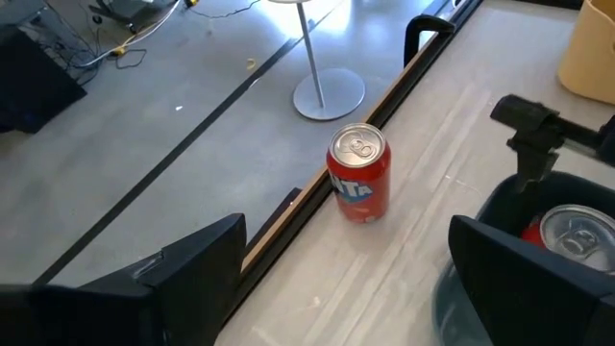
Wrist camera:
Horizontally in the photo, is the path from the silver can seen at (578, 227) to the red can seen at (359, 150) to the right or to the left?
left
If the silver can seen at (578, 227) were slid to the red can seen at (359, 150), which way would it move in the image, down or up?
up
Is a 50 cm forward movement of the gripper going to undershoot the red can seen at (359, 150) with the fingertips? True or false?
false
